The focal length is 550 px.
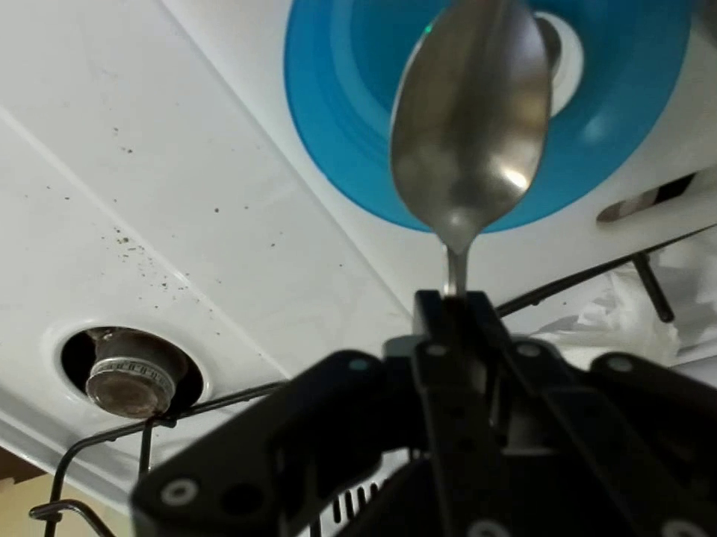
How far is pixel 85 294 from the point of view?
13.82 inches

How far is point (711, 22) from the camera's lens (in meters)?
0.150

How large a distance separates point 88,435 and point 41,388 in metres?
0.064

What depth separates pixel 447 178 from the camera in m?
0.159

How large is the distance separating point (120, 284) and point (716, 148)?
326 mm

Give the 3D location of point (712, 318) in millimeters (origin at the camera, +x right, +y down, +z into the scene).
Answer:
(203, 29, 319)

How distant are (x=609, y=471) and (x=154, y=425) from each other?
38.5 cm

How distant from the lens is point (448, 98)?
0.496ft

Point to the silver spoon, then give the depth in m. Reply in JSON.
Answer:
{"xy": [467, 119], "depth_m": 0.153}

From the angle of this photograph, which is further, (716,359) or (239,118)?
(716,359)

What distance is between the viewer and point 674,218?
261 millimetres

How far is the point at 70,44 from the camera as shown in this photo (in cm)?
22.7

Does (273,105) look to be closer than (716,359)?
Yes

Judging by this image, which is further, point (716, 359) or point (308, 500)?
point (716, 359)

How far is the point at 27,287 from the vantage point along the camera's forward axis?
348 mm

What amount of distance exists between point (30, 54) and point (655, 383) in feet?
0.849

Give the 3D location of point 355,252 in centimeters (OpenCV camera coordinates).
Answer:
(-0.1, -0.8, 28.8)

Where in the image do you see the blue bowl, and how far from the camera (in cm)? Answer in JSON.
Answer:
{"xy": [345, 149], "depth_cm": 20.4}

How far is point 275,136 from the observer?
0.239 metres
